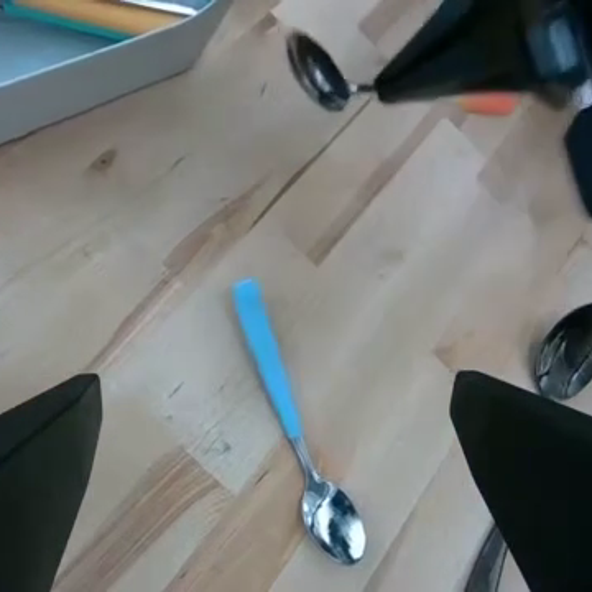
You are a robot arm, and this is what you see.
Q1. Measuring the blue-handled spoon located at (333, 523)'s sideways offset from the gripper along the camera's left-to-right axis, is it positive or negative?
A1. positive

Q2. Suppose a robot must pull the white bin located at (4, 96), not push it, so it lines up with the image centre. Which side of the white bin located at (4, 96) should the gripper hold, right or left?
A2. right

